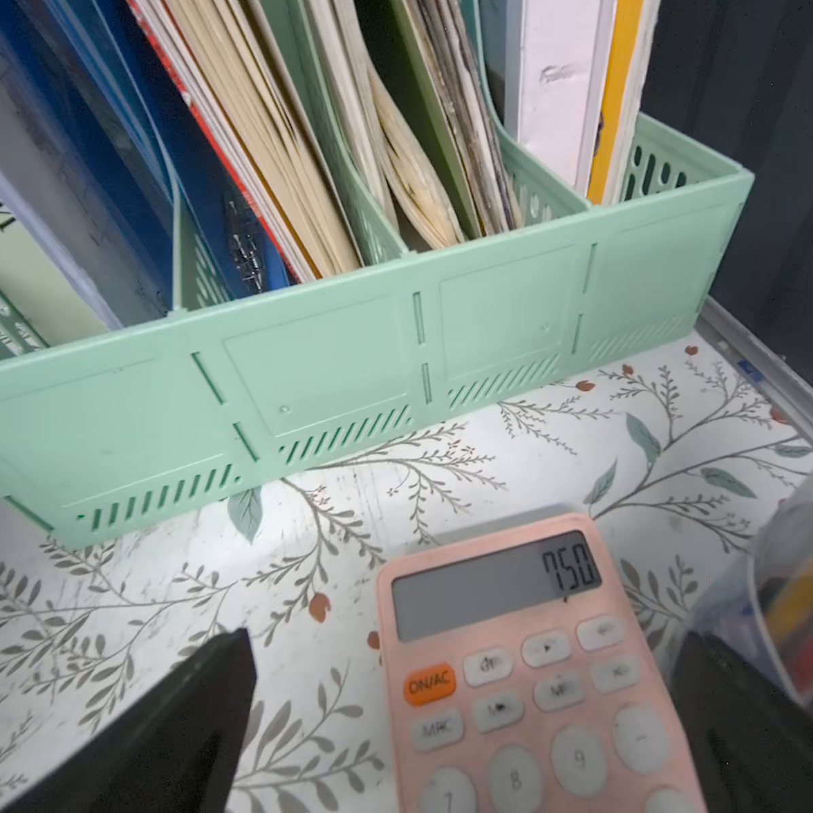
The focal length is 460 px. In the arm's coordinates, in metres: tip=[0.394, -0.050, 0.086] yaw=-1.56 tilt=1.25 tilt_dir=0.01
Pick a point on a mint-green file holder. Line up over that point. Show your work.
Mint-green file holder: at (330, 381)
Going straight down, the gripper lands at: (476, 739)
Gap right in the picture ≈ -0.062 m
Gap up in the picture ≈ 0.114 m
Picture right, in the arm's axes = (cos(yaw), sin(yaw)) = (cos(-1.56), sin(-1.56)) = (0.011, -1.000)
Picture up, in the arm's axes = (-sin(yaw), cos(yaw)) = (1.000, 0.011)
Move = gap right · picture right + gap up · picture up = -0.062 · (0.011, -1.000) + 0.114 · (1.000, 0.011) = (0.113, 0.063) m
New position = tip + move = (0.394, -0.050) + (0.113, 0.063) = (0.507, 0.013) m
Length of the move = √(0.113² + 0.063²) = 0.129 m
Lined up already (within 0.02 m)? 0.129 ≥ 0.02, so no
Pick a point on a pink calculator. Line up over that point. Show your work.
Pink calculator: at (513, 689)
Going straight down, the gripper lands at: (476, 739)
Gap right in the picture ≈ 0.013 m
Gap up in the picture ≈ 0.013 m
Picture right, in the arm's axes = (cos(yaw), sin(yaw)) = (cos(-1.56), sin(-1.56)) = (0.011, -1.000)
Picture up, in the arm's axes = (-sin(yaw), cos(yaw)) = (1.000, 0.011)
Move = gap right · picture right + gap up · picture up = 0.013 · (0.011, -1.000) + 0.013 · (1.000, 0.011) = (0.013, -0.013) m
New position = tip + move = (0.394, -0.050) + (0.013, -0.013) = (0.407, -0.063) m
Length of the move = √(0.013² + (-0.013)²) = 0.018 m
Lined up already (within 0.02 m)? 0.018 < 0.02, so yes
